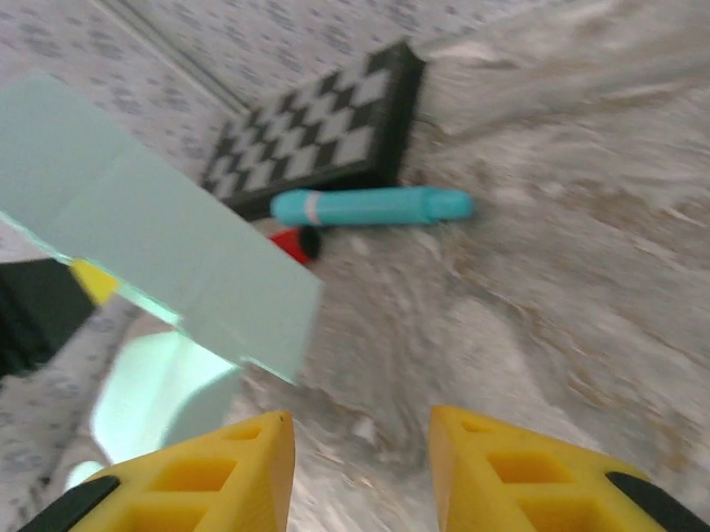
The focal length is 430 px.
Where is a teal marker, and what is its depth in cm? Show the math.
Position in the image: (403, 205)
Edges: (372, 189), (372, 224)
Span in pixels = 224 − 189 = 35 px
Actual span ≈ 3.2 cm
Distance = focal length × actual span / span in pixels = 430 × 3.2 / 35 = 39.3 cm
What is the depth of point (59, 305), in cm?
24.8
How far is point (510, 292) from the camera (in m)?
0.313
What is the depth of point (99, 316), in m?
0.707
